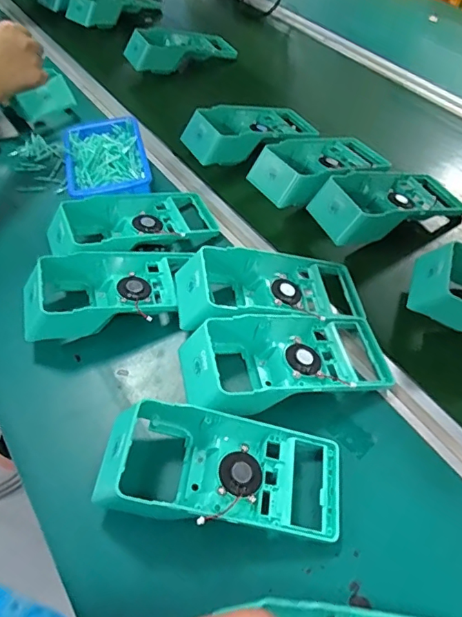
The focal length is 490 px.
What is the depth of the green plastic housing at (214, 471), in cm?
38.6
